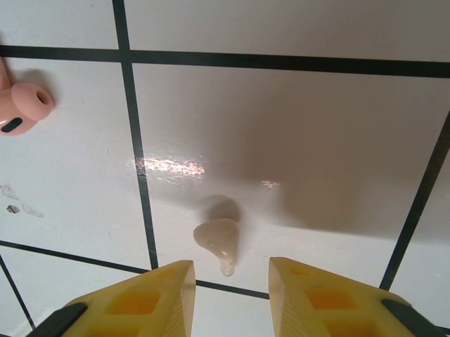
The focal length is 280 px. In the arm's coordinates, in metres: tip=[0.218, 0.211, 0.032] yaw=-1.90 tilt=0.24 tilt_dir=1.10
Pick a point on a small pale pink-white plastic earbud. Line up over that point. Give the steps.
Small pale pink-white plastic earbud: at (25, 103)
Where the gripper would land: (241, 240)
Offset right in the image ≈ -0.074 m
Offset up in the image ≈ 0.054 m
Image right, in the arm's axes = (cos(yaw), sin(yaw)) = (cos(-1.90), sin(-1.90)) = (-0.323, -0.946)
Image up, in the arm's axes = (-sin(yaw), cos(yaw)) = (0.946, -0.323)
Move = offset right * image right + offset up * image up = -0.074 * (-0.323, -0.946) + 0.054 * (0.946, -0.323) = (0.075, 0.053) m
Target = tip + move = (0.218, 0.211) + (0.075, 0.053) = (0.293, 0.264) m
Distance to move = sqrt(0.075^2 + 0.053^2) = 0.092 m
Lined up to begin with (within 0.02 m)? 0.092 >= 0.02, so no
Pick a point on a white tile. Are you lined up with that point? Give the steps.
White tile: at (403, 29)
Where the gripper would land: (241, 240)
Offset right in the image ≈ 0.042 m
Offset up in the image ≈ 0.072 m
Image right, in the arm's axes = (cos(yaw), sin(yaw)) = (cos(-1.90), sin(-1.90)) = (-0.323, -0.946)
Image up, in the arm's axes = (-sin(yaw), cos(yaw)) = (0.946, -0.323)
Move = offset right * image right + offset up * image up = 0.042 * (-0.323, -0.946) + 0.072 * (0.946, -0.323) = (0.055, -0.063) m
Target = tip + move = (0.218, 0.211) + (0.055, -0.063) = (0.273, 0.148) m
Distance to move = sqrt(0.055^2 + (-0.063)^2) = 0.084 m
Lined up (within 0.02 m)? 0.084 >= 0.02, so no
